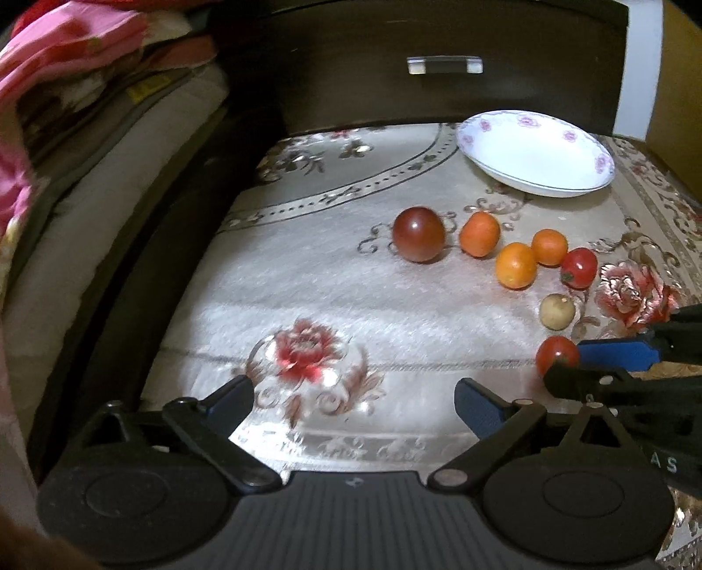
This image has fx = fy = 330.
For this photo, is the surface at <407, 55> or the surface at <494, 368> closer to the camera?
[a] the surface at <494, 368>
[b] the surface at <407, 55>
a
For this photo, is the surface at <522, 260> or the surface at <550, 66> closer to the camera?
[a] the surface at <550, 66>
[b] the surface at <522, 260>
b
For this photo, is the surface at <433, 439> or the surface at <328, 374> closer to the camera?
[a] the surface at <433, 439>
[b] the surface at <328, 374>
a
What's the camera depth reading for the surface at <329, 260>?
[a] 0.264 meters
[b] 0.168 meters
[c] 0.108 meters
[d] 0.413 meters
a
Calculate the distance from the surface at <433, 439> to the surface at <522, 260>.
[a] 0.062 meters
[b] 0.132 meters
b
